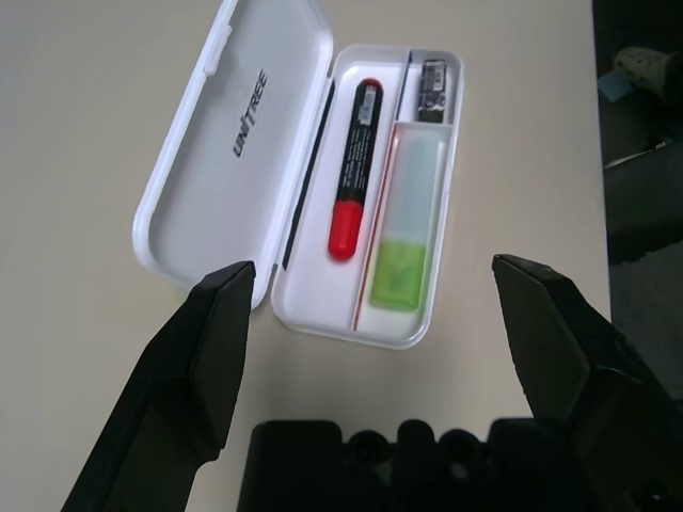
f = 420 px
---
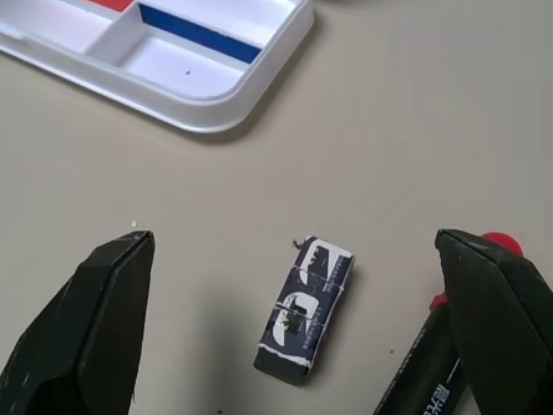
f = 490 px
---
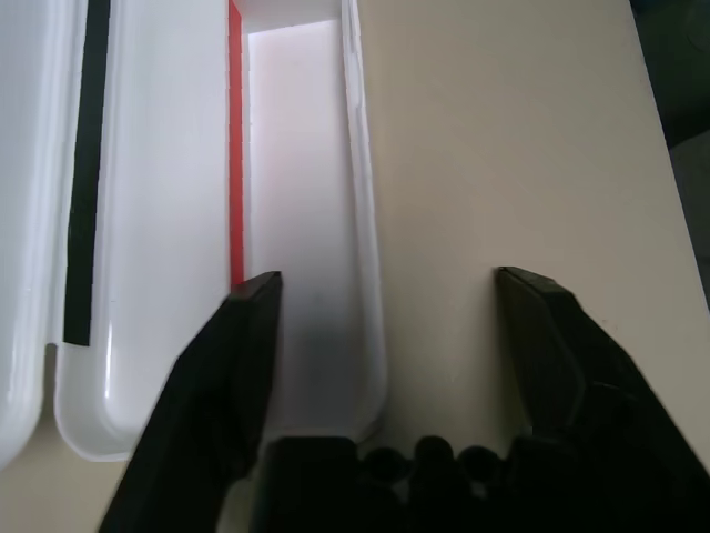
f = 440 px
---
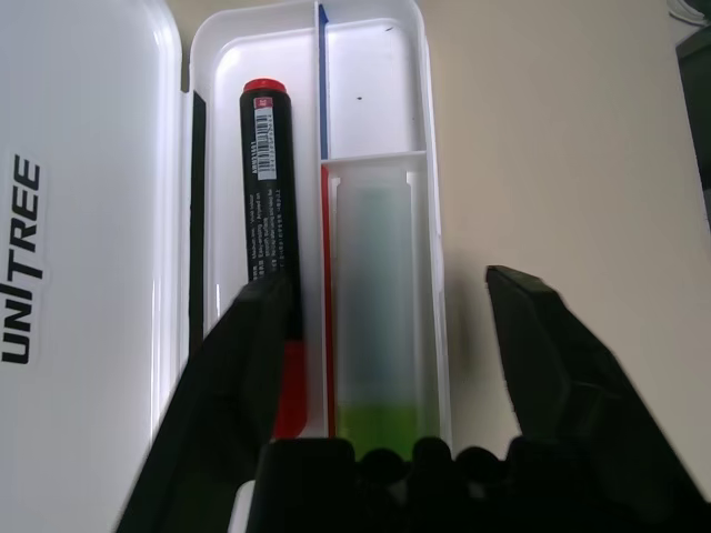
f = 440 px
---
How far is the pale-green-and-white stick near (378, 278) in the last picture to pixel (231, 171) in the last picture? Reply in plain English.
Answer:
It comes to 6.8 cm.
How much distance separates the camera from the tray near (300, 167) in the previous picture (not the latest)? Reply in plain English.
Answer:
13.0 cm, roughly.
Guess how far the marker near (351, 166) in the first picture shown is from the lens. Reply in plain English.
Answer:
It's roughly 25.3 cm from the lens.
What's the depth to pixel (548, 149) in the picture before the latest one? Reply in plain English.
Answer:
Depth: 12.7 cm.
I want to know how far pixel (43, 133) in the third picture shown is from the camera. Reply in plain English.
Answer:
Depth: 12.8 cm.
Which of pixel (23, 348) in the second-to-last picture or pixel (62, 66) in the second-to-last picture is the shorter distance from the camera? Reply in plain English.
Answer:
That would be pixel (23, 348) in the second-to-last picture.
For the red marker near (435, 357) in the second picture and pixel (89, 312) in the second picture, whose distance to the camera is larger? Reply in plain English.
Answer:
Probably the red marker near (435, 357) in the second picture.
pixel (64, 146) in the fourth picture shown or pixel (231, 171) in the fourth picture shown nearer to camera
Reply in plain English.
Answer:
Pixel (64, 146) in the fourth picture shown, I think.
